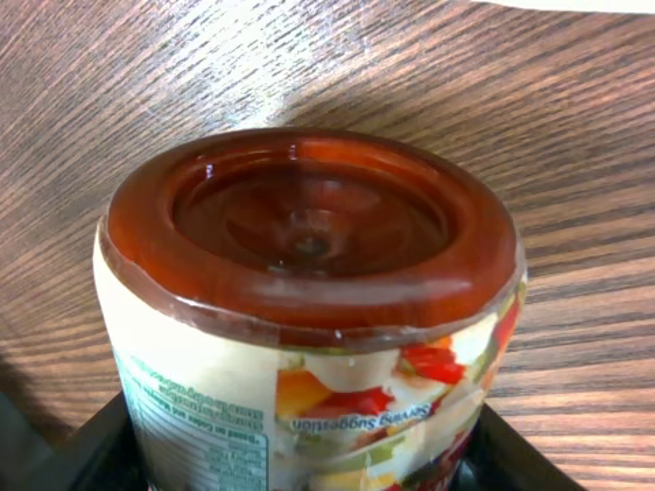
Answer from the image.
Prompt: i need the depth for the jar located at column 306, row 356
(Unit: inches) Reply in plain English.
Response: The camera is separated from the jar located at column 306, row 356 by 1.9 inches.

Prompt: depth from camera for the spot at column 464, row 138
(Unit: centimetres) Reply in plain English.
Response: From the viewpoint of this photo, the spot at column 464, row 138 is 9.3 centimetres away.

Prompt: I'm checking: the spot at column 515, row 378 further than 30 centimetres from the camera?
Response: no

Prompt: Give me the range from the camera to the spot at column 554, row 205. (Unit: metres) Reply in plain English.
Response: The spot at column 554, row 205 appears at a camera distance of 0.094 metres.

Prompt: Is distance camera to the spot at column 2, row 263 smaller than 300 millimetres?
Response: yes

